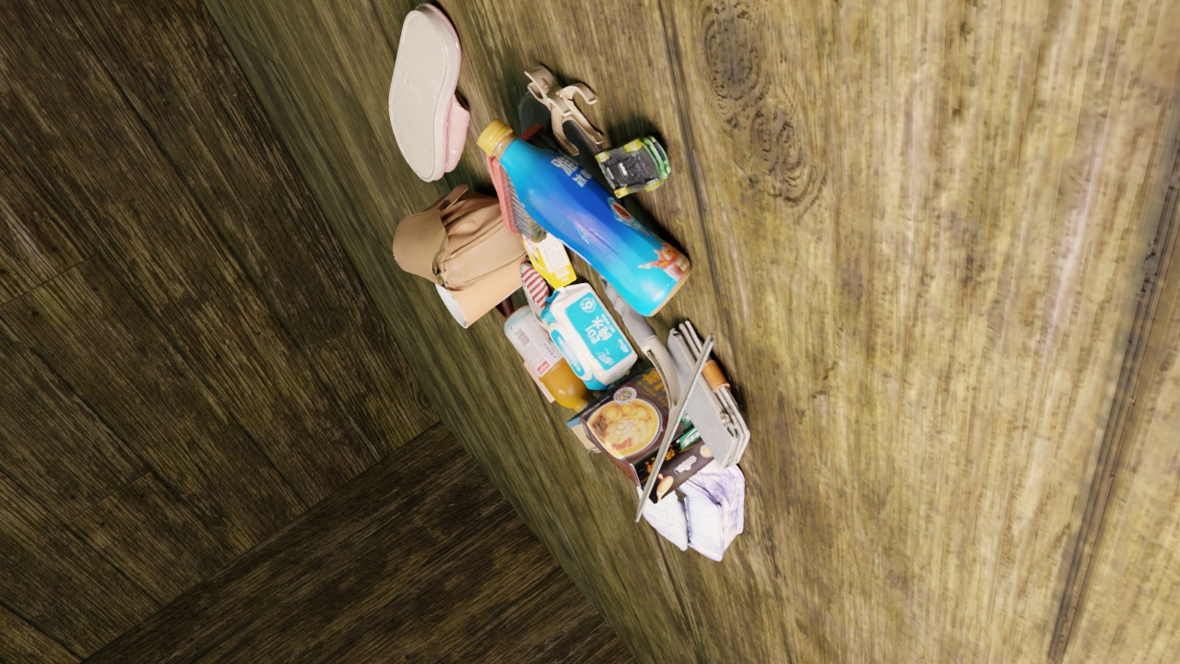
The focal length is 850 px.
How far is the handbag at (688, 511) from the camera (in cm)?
101.7
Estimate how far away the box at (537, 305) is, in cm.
114.8
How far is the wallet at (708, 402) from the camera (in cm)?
84.4
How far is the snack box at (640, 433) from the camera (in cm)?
93.5
